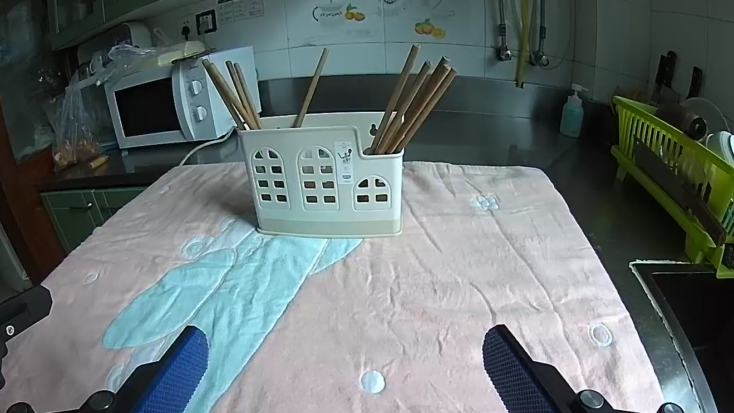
### the cream plastic utensil holder at (x=314, y=182) how wide
A) 7.4 in B) 12.6 in C) 4.3 in D) 21.7 in
A)

### When you look at this picture and think about how far things are from the camera, which would you say is nearer, the cream plastic utensil holder at (x=314, y=182) or the white microwave at (x=166, y=104)?
A) the cream plastic utensil holder B) the white microwave
A)

